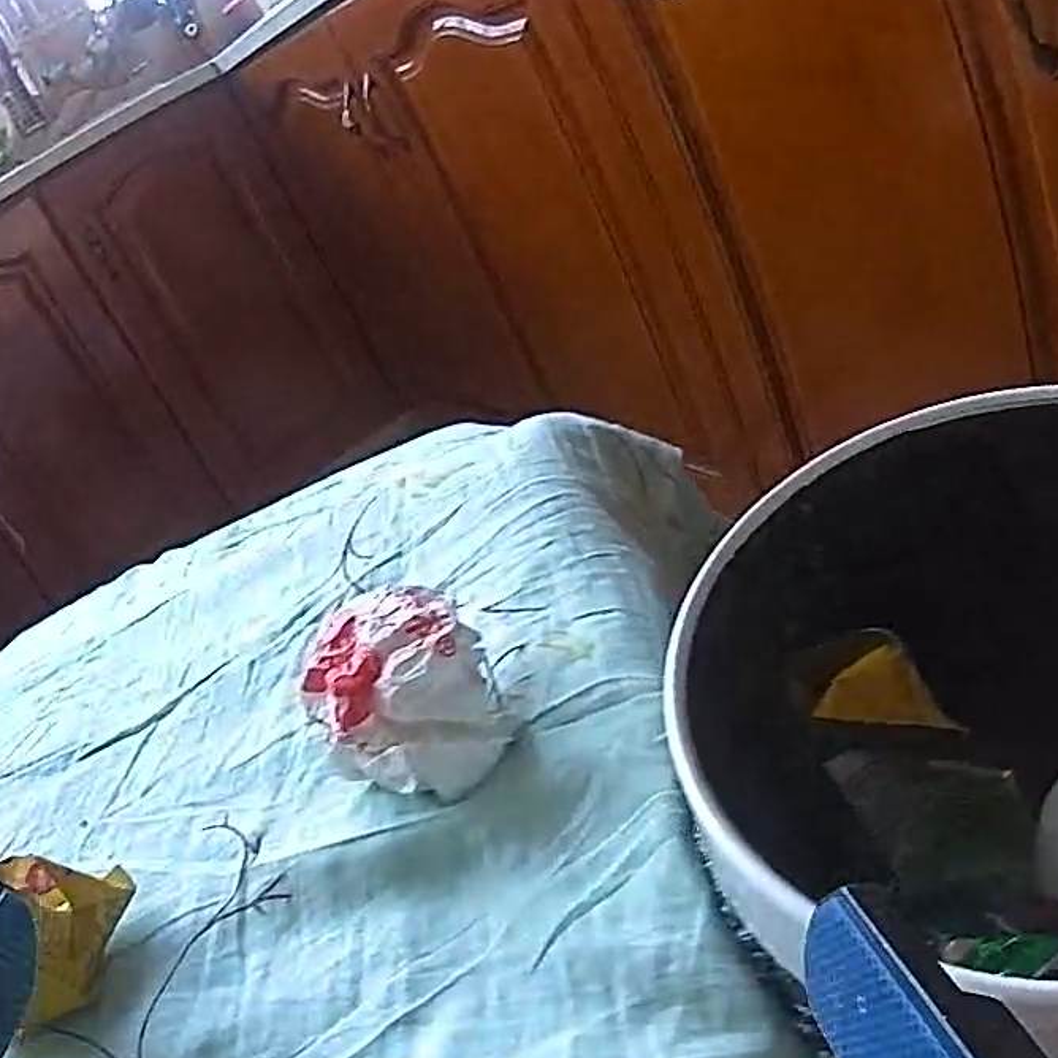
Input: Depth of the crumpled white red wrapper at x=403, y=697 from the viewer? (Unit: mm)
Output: The z-distance from the camera to the crumpled white red wrapper at x=403, y=697 is 264 mm.
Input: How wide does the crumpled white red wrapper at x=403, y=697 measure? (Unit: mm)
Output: The breadth of the crumpled white red wrapper at x=403, y=697 is about 52 mm.
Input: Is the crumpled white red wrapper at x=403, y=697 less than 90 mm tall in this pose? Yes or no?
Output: yes
